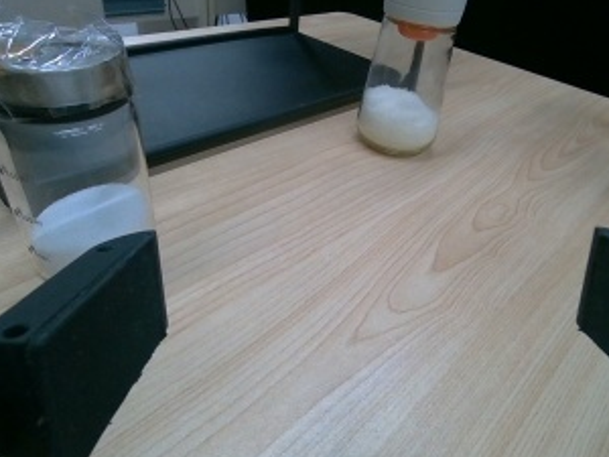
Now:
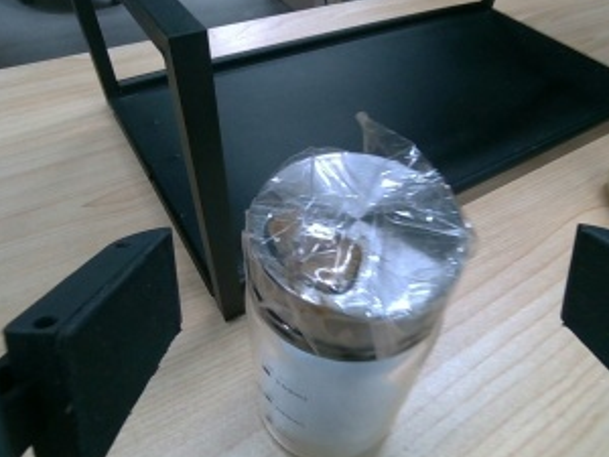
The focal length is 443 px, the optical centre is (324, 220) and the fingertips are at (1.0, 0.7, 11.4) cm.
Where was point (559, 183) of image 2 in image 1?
[324, 131]
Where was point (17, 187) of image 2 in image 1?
out of view
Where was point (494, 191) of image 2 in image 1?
[270, 137]
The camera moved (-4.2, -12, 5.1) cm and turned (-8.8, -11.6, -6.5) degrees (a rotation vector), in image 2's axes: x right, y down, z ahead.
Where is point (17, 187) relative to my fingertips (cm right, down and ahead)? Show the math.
Same point in image 1: out of view, so can't triangulate
Depth ≈ 26.3 cm
Right of the camera ≈ -18.5 cm
Down from the camera ≈ -1.9 cm
From the fingertips = (right, down, depth) - fingertips = (-18.5, -1.9, 26.3) - (1.0, 0.7, 11.4) = (-19.5, -2.6, 14.9) cm
Would closing now pinch that exact spot? no
